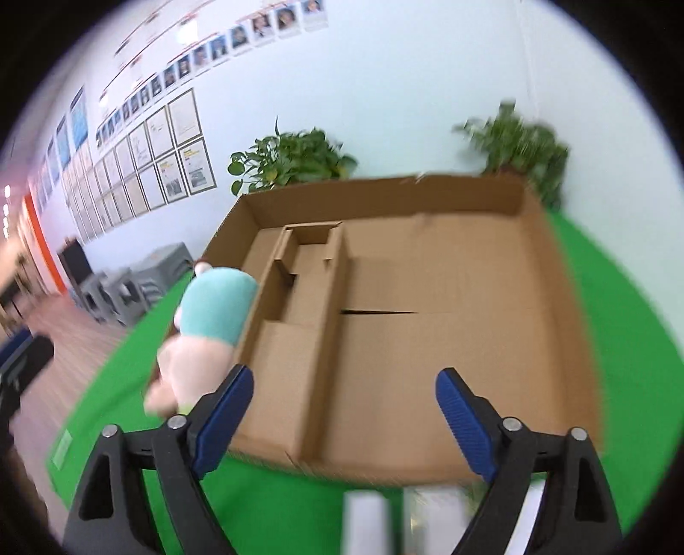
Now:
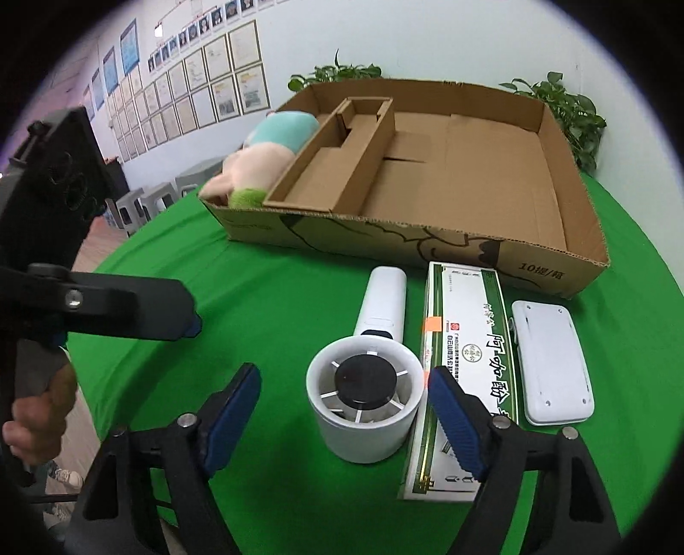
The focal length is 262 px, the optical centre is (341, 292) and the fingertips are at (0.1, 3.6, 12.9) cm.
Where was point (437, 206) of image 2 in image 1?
[411, 387]
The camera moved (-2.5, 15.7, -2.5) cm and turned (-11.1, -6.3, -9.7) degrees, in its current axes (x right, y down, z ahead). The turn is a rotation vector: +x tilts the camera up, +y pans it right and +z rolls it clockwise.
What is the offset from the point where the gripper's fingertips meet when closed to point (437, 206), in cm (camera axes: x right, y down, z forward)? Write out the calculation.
Same point in image 1: (411, 387)
Lens distortion: too large to triangulate
Estimated depth ≈ 27.6 cm
Right of the camera ≈ 11.0 cm
Down from the camera ≈ -9.8 cm
From the fingertips = (right, down, depth) - fingertips = (11.0, -9.8, 27.6) - (0.1, 3.6, 12.9) = (10.9, -13.4, 14.7) cm
If I closed now, would that point be between the fingertips? no
